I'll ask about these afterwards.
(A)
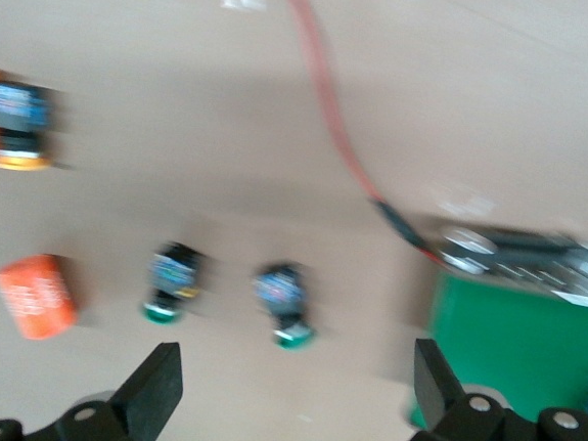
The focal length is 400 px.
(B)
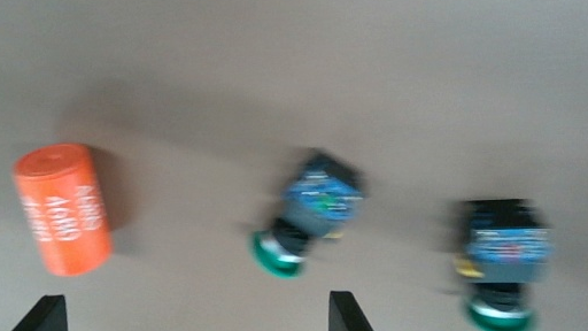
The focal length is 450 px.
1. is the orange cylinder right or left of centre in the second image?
Left.
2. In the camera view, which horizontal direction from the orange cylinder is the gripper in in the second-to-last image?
Right.
